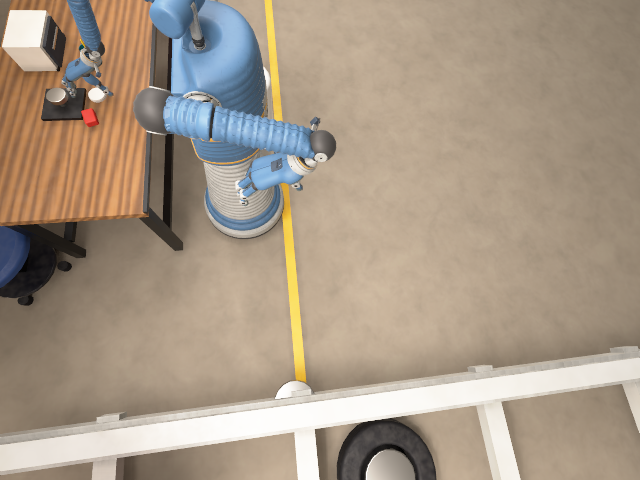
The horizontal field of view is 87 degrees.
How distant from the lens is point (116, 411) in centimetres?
216.3

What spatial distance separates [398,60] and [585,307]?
2.758 metres

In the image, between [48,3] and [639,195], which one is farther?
[639,195]

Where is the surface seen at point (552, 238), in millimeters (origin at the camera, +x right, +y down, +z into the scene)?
(1984, -13, 2873)

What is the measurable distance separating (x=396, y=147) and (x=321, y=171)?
2.393 feet

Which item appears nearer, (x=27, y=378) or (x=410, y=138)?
(x=27, y=378)

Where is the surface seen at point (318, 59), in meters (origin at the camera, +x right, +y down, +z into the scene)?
(-0.014, -1.734, 3.233)

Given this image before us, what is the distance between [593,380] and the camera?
2.146 meters

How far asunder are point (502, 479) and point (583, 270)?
1.802 metres

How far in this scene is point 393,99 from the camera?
317.1 cm

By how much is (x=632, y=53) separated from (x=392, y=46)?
2.722 metres

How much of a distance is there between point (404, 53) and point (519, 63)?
4.012 ft

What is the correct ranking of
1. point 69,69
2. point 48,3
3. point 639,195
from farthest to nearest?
point 639,195, point 48,3, point 69,69

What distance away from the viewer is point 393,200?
2837mm

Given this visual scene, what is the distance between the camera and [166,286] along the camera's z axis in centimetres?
243.6

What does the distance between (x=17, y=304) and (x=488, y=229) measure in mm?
3571

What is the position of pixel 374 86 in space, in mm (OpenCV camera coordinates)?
(518, -1458, 3197)

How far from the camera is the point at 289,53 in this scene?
3221 mm

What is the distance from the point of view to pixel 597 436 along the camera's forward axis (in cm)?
240.5

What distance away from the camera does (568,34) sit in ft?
12.102

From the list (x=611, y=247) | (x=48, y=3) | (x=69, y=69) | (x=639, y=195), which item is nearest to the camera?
(x=69, y=69)

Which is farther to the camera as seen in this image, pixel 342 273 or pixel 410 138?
pixel 410 138

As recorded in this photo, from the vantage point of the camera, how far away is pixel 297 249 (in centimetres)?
262.0
